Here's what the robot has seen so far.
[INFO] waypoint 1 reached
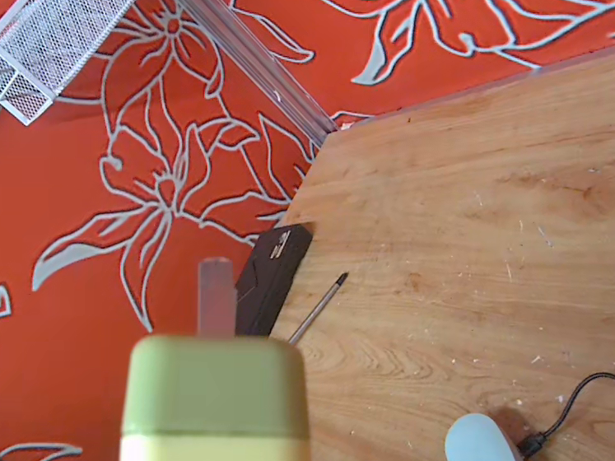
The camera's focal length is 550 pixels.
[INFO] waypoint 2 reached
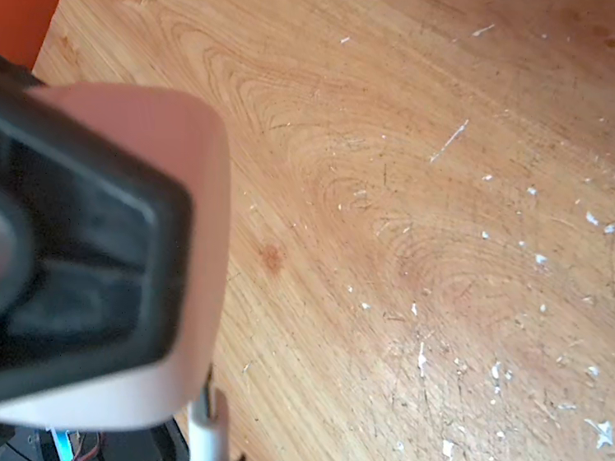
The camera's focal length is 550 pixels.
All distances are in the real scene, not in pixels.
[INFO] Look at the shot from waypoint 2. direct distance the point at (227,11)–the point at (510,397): 25 cm
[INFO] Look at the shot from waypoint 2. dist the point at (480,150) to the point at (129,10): 29 cm
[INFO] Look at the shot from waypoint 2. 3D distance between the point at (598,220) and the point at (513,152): 4 cm
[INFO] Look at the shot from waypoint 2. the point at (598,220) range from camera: 21 cm
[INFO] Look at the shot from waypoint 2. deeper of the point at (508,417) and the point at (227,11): the point at (227,11)
